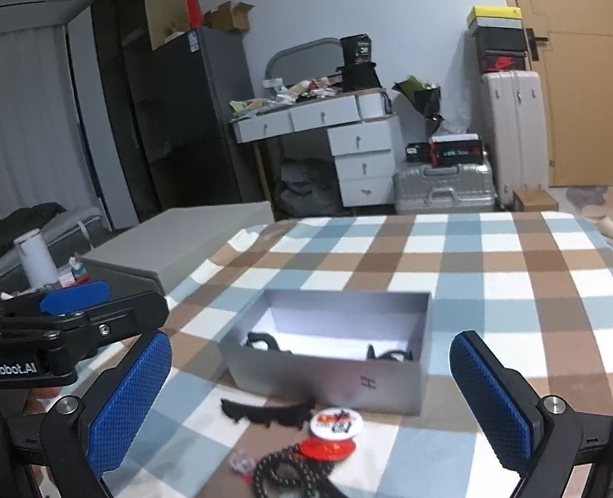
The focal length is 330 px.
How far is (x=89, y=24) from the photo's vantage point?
6.757 feet

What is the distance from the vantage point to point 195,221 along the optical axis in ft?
2.564

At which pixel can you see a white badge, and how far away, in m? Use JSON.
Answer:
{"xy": [331, 422], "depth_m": 0.246}

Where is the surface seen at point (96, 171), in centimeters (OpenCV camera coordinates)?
(-207.9, -74.3, 277.4)

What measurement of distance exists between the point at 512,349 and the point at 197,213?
0.787 metres

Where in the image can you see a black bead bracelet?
(283,482)

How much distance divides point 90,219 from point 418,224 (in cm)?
173.9

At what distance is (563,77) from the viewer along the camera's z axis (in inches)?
54.34

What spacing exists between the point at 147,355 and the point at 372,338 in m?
0.285

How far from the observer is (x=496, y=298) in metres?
0.349

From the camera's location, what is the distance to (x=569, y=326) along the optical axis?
0.871 ft

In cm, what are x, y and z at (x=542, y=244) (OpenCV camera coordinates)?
(36.4, -0.4, 42.3)

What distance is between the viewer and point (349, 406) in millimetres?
265

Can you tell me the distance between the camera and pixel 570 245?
0.395 meters

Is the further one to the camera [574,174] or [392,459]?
[574,174]

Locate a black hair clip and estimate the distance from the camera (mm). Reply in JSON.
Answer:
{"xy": [262, 413], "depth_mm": 268}

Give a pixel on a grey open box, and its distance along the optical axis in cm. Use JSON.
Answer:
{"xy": [330, 374], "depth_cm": 25.3}

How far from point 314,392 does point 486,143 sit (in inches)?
70.58

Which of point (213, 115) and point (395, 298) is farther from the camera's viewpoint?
point (213, 115)

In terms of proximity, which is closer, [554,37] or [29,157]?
[554,37]

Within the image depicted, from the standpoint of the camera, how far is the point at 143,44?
197.9cm
